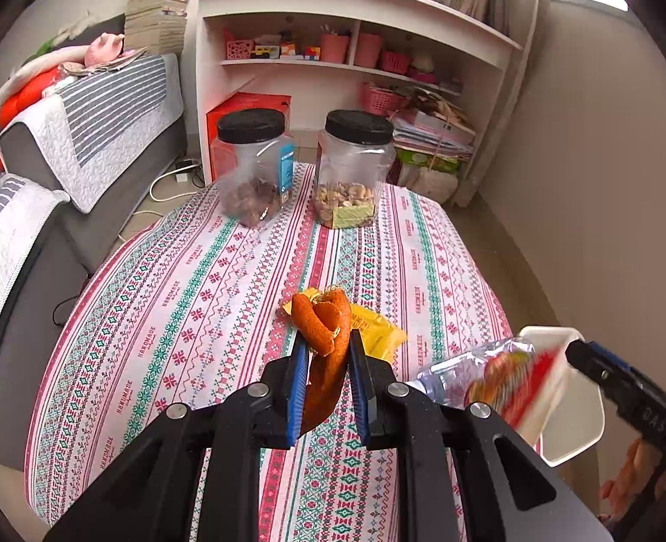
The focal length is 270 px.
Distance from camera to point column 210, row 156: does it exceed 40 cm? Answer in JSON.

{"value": true}

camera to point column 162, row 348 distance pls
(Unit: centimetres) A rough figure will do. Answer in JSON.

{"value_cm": 25}

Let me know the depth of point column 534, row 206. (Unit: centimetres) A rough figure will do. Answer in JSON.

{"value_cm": 70}

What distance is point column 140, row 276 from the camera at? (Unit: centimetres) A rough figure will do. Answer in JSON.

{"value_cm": 30}

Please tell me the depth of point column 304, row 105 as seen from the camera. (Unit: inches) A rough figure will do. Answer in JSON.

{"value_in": 41}

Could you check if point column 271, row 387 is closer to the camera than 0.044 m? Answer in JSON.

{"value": false}

